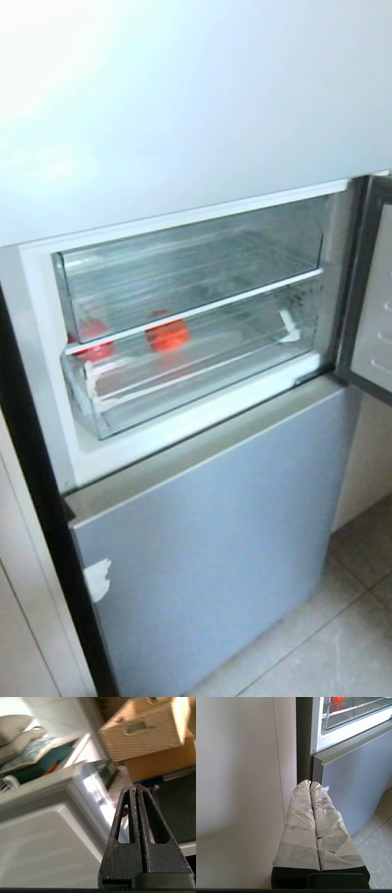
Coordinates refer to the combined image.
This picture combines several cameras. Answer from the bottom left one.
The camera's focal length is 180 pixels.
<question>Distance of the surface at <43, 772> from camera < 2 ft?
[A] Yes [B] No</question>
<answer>B</answer>
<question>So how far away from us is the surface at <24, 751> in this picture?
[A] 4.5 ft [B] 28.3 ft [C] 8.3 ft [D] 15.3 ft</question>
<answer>A</answer>
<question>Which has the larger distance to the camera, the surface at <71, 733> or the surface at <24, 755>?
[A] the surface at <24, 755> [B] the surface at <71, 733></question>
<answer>B</answer>
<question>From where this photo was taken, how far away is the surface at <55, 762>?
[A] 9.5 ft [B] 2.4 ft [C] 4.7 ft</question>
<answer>C</answer>
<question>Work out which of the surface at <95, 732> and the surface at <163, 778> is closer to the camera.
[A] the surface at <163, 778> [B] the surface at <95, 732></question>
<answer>A</answer>
